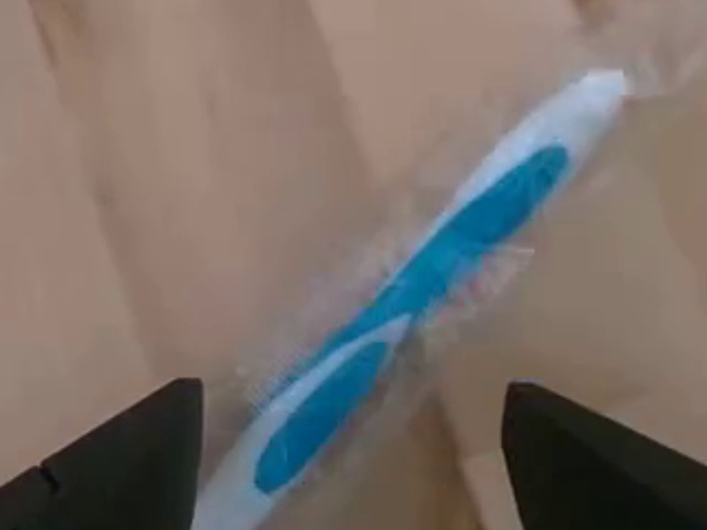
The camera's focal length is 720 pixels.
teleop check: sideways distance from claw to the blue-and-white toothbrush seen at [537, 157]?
For the blue-and-white toothbrush seen at [537, 157]: 0.029 m to the right.
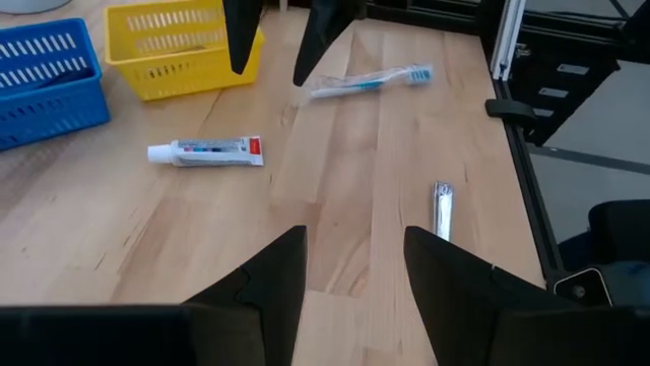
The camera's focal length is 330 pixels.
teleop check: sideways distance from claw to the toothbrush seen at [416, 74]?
For the toothbrush seen at [416, 74]: 0.099 m to the right.
